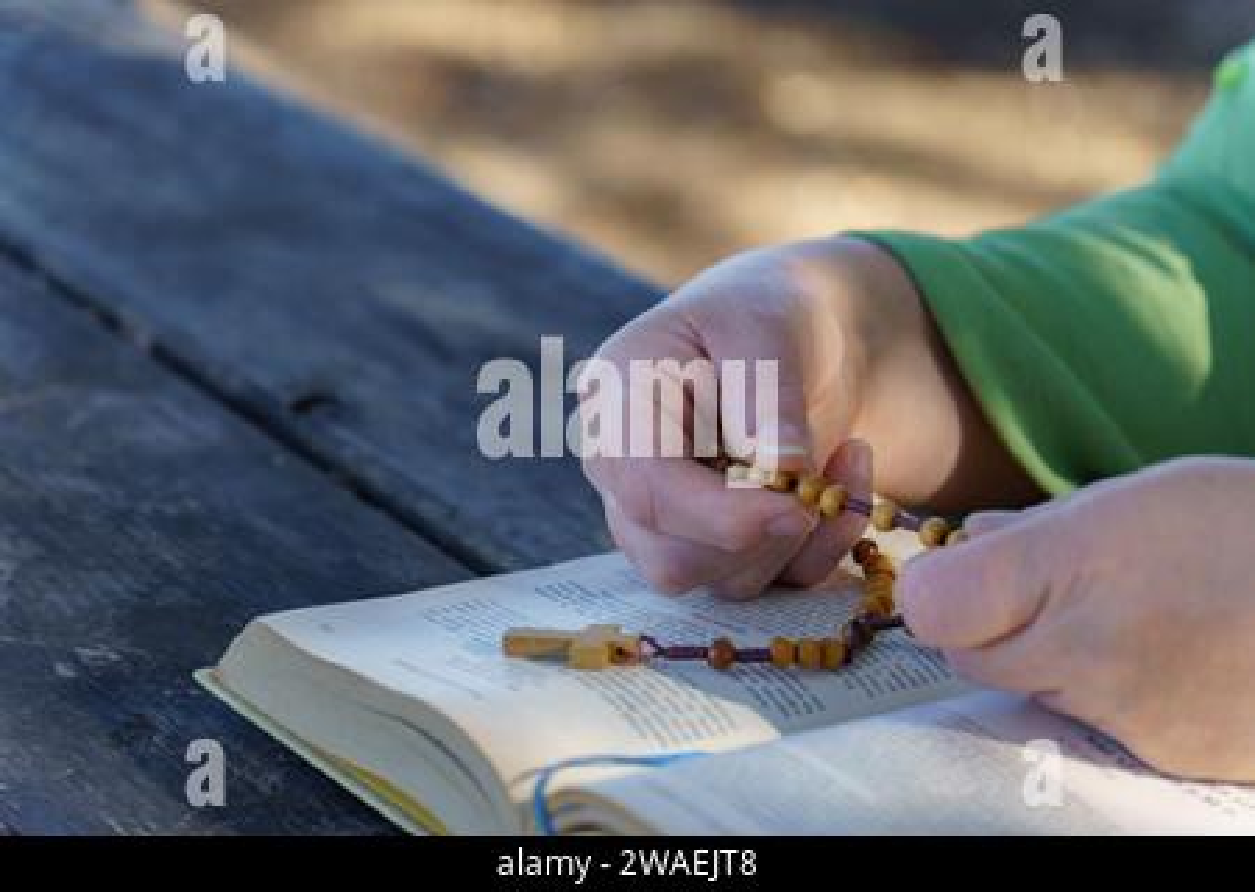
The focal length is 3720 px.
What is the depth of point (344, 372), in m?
1.267
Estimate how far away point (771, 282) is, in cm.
108.5
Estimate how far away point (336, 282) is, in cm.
134.8
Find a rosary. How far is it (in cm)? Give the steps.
Position in the image: (782, 648)
Opposite edges: (508, 653), (960, 531)
Size in the image = √((960 - 508)² + (653 - 531)²) = 468 px
Physical size ≈ 12.5 cm
Depth = focal length × physical size / size in the image = 3720 × 12.5 / 468 = 99.4 cm
